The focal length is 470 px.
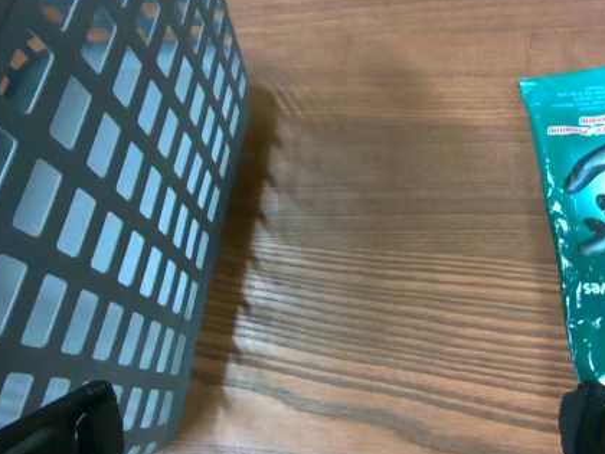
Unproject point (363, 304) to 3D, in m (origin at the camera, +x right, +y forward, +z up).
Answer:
(0.047, 0.351, -0.059)

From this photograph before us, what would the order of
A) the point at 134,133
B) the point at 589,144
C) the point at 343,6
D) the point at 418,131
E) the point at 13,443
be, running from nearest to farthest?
the point at 13,443 < the point at 134,133 < the point at 589,144 < the point at 418,131 < the point at 343,6

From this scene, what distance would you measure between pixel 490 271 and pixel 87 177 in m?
0.27

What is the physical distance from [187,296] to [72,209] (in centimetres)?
13.7

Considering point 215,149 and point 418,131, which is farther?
point 418,131

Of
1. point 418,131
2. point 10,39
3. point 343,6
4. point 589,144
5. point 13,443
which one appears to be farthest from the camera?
point 343,6

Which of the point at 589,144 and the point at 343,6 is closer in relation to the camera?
the point at 589,144

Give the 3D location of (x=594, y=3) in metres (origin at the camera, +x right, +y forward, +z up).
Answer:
(0.269, 0.408, 0.206)

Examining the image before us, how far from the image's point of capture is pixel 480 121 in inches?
15.26

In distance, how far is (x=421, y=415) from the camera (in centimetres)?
31.1

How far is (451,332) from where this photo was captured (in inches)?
12.90

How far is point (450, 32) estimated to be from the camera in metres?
0.43

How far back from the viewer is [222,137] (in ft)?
1.15

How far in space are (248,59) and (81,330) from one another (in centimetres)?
34.0

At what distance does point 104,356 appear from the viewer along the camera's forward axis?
0.23 meters

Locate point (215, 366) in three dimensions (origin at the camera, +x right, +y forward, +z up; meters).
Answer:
(-0.065, 0.360, -0.106)

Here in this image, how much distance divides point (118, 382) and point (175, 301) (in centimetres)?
6.8

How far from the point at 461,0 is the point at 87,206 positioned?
0.40 meters

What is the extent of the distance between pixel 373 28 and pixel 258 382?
34.2 cm

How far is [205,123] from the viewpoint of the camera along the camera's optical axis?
0.32m

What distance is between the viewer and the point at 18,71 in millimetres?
165

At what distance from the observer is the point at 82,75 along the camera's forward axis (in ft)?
0.64

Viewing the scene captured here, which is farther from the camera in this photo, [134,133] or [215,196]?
[215,196]
